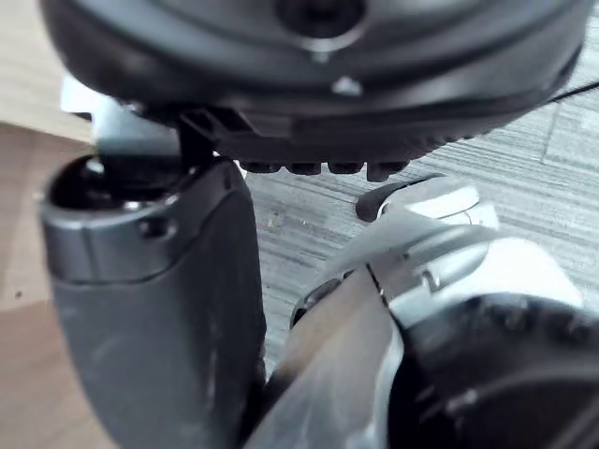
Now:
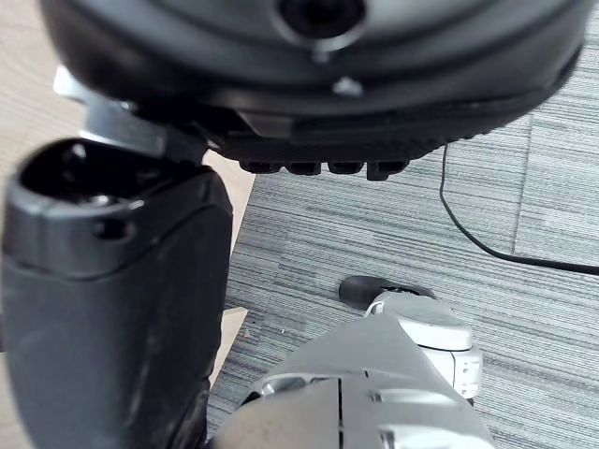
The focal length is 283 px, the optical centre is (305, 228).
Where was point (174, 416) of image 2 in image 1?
on the gripper
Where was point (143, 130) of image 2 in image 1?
moved
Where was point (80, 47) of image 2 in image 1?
on the gripper
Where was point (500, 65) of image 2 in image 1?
on the gripper
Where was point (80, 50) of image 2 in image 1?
on the gripper
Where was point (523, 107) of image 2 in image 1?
on the gripper
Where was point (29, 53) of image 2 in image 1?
out of view
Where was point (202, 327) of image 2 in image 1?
on the gripper
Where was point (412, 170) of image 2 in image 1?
hidden
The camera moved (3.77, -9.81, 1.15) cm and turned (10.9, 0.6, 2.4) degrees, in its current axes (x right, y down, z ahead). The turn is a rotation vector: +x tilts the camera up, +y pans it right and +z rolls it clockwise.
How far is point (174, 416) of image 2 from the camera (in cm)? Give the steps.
Match in image 1: it moves with the camera, so can't triangulate
Estimated depth ≈ 6.0 cm
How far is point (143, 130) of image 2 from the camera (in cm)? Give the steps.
Match in image 1: it moved, so can't triangulate
Estimated depth ≈ 5.1 cm
